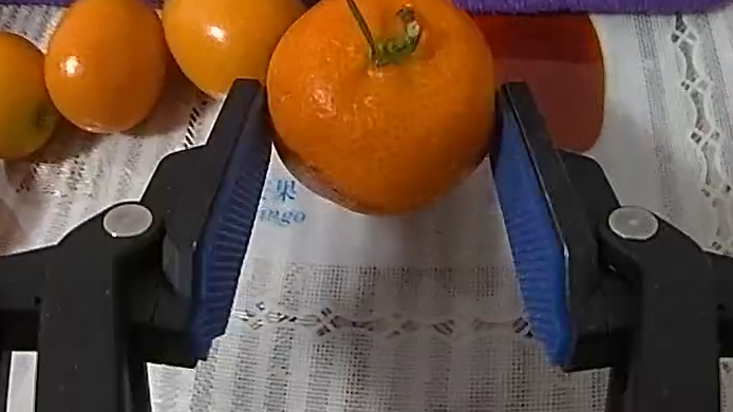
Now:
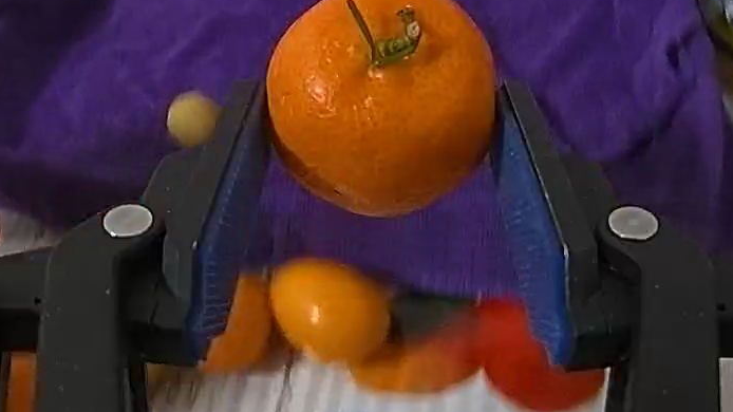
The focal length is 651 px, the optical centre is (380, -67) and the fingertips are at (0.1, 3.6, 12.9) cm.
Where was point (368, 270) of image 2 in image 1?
out of view
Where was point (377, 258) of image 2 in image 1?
out of view
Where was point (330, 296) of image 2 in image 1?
[233, 10]
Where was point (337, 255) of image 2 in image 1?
out of view
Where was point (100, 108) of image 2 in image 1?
out of view
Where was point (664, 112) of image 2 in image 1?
out of view
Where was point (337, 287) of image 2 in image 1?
out of view
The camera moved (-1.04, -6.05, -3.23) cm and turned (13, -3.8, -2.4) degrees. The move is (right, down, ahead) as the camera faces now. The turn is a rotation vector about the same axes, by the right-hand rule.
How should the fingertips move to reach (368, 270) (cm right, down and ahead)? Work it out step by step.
Same point in image 1: out of view, so can't triangulate
Depth by eye ~ 19.1 cm
Right of the camera ~ -0.4 cm
Down from the camera ~ 10.9 cm
From the fingertips = (right, down, depth) - fingertips = (-0.4, 10.9, 19.1) - (0.1, 3.6, 12.9) = (-0.5, 7.3, 6.2) cm
Would closing now pinch that exact spot? no
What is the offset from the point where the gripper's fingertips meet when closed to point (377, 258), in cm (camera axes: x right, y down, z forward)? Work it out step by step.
Same point in image 1: out of view, so can't triangulate
Depth by eye ~ 18.9 cm
Right of the camera ~ -0.1 cm
Down from the camera ~ 10.3 cm
From the fingertips = (right, down, depth) - fingertips = (-0.1, 10.3, 18.9) - (0.1, 3.6, 12.9) = (-0.2, 6.7, 6.0) cm
Would closing now pinch that exact spot? no
